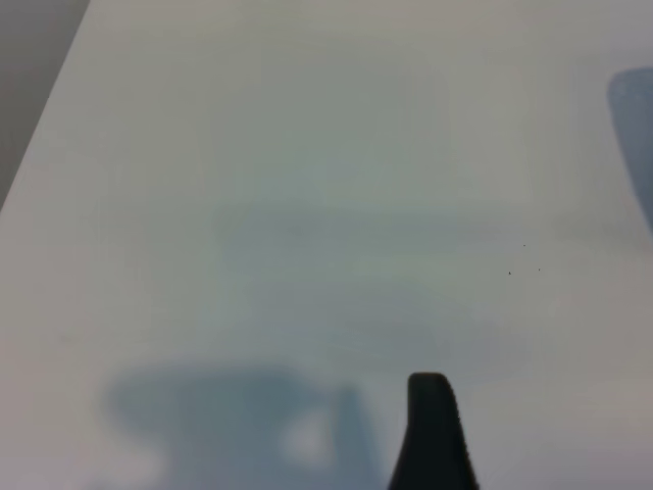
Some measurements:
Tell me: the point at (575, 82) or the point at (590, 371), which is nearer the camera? The point at (590, 371)
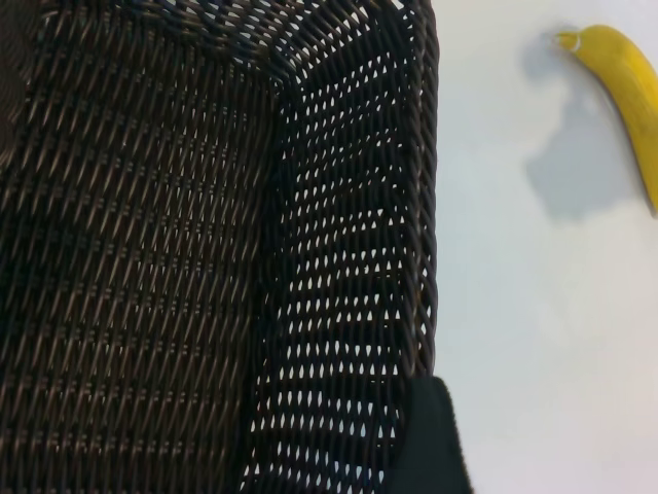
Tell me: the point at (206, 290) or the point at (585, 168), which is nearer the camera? The point at (206, 290)
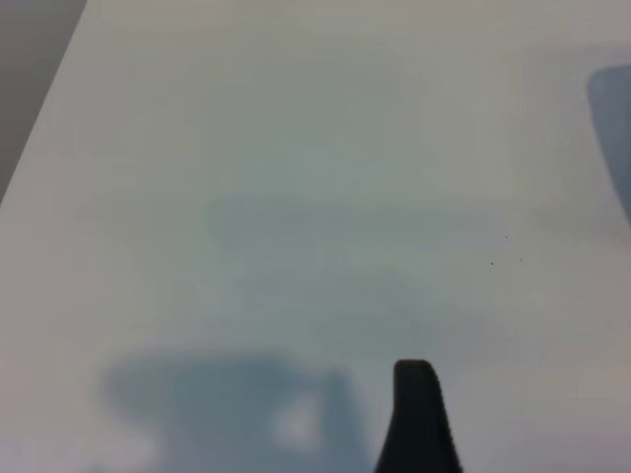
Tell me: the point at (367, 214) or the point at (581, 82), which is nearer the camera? The point at (367, 214)
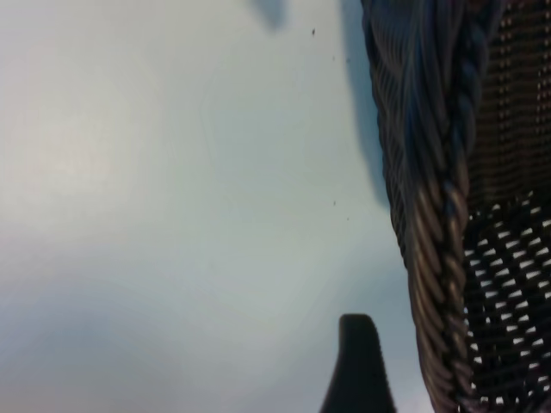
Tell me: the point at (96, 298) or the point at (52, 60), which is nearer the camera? The point at (52, 60)
